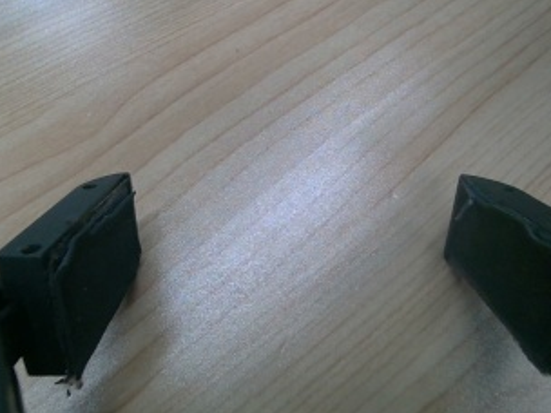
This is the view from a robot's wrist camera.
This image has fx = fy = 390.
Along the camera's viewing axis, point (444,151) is 118 mm out.
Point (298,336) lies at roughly 95 mm from the camera.
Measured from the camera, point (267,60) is 130 mm away.
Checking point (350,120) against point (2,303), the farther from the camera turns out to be point (350,120).
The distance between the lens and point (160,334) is 94 mm.
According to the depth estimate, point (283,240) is 105 mm from the camera.
